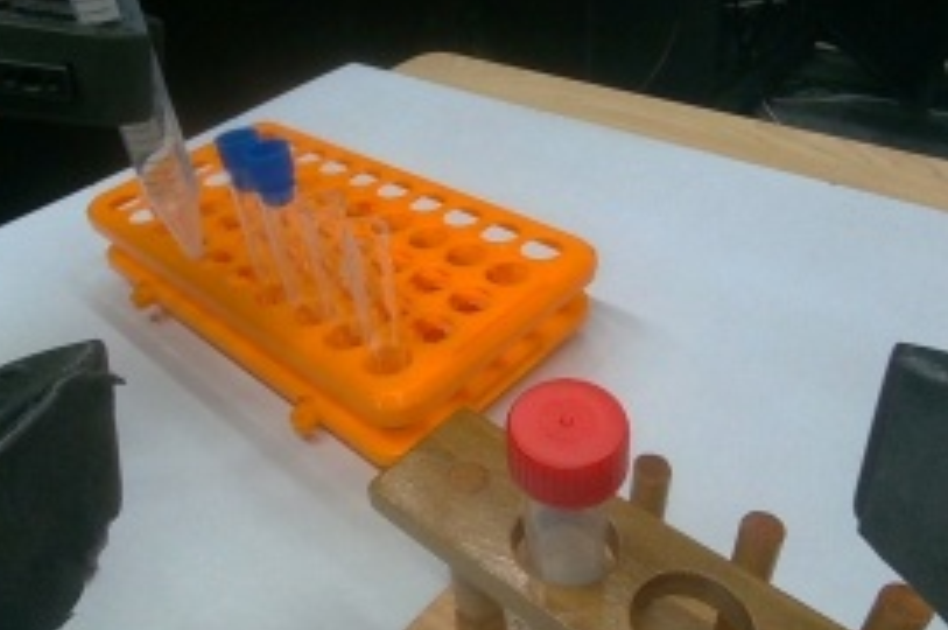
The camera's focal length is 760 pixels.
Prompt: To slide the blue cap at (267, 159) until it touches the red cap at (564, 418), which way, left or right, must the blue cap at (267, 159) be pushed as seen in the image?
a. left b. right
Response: b. right

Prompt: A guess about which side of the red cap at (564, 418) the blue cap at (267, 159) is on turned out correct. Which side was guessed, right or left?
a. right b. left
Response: b. left

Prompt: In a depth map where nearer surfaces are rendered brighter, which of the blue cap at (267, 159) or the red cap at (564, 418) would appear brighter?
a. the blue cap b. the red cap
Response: b. the red cap

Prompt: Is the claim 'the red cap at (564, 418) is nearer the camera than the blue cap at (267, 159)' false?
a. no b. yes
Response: a. no

